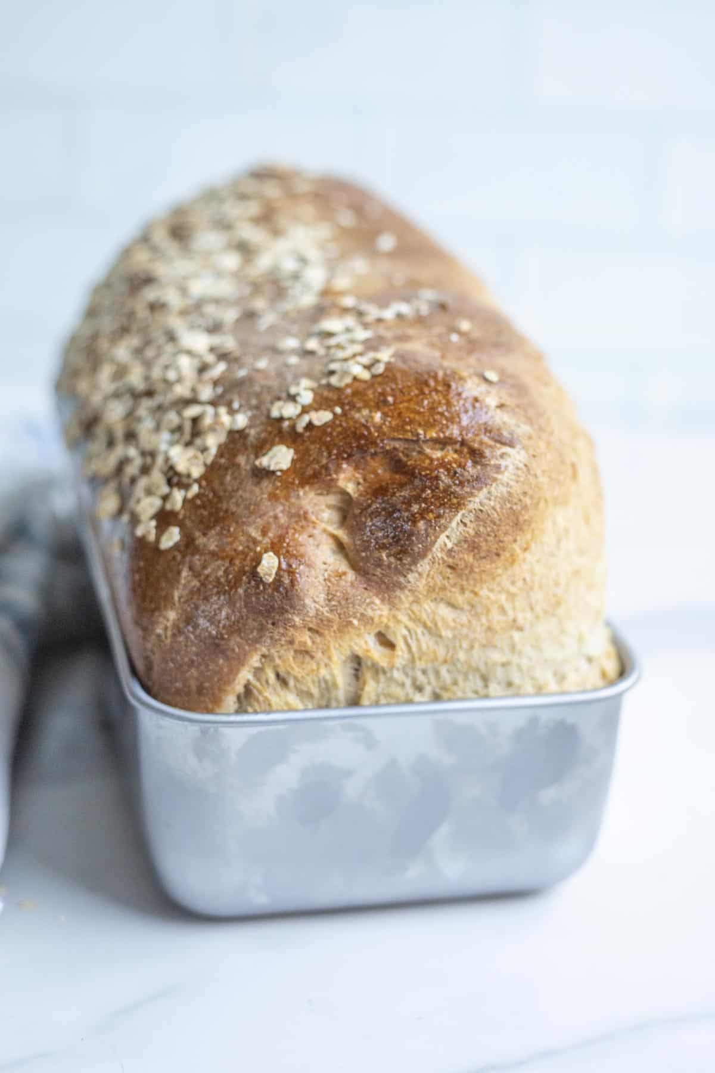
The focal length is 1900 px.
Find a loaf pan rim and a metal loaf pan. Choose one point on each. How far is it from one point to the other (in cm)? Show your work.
Loaf pan rim: pixel (319, 713), depth ~ 44.1 cm
Metal loaf pan: pixel (363, 795), depth ~ 45.5 cm
Gap across the image ~ 2.4 cm
Depth gap = 45.5 - 44.1 = 1.4 cm
Straight-line distance = sqrt(gap across the image**2 + depth gap**2) = sqrt(2.4**2 + 1.4**2) = 2.8 cm
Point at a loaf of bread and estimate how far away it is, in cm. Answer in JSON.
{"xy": [329, 464], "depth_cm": 46.3}
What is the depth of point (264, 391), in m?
0.492
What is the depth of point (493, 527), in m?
0.453
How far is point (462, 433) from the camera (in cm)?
46.1
